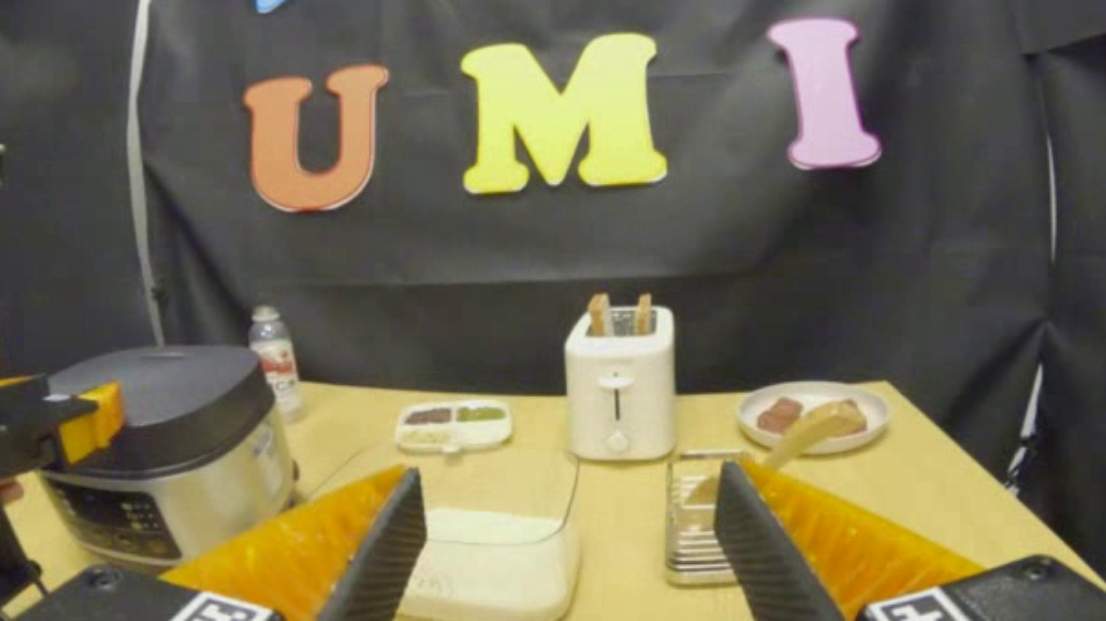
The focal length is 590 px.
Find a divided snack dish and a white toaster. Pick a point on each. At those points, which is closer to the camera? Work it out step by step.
Divided snack dish: pixel (450, 424), depth ≈ 77.4 cm
White toaster: pixel (616, 408), depth ≈ 65.1 cm
Compare the depths: 65.1 < 77.4
Answer: white toaster
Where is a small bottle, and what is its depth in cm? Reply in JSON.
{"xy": [276, 360], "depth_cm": 78.0}
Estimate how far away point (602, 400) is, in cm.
65.3
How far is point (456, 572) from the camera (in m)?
0.376
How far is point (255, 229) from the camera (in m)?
1.086
